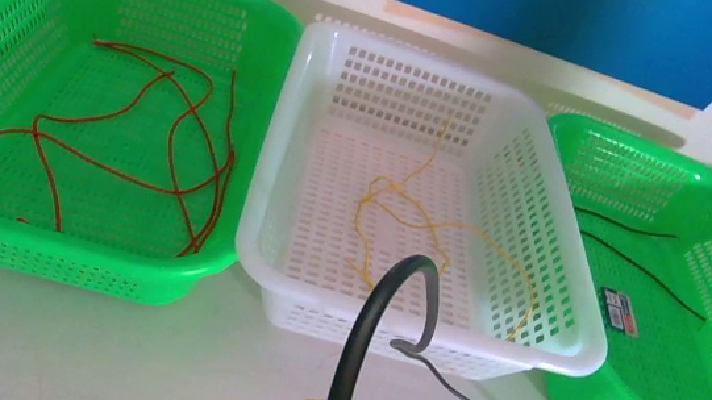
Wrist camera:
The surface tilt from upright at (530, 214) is 14 deg.
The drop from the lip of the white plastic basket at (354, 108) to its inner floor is 10.0 cm.
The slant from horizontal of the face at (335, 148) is 0 deg.
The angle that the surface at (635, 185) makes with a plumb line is 11 deg.
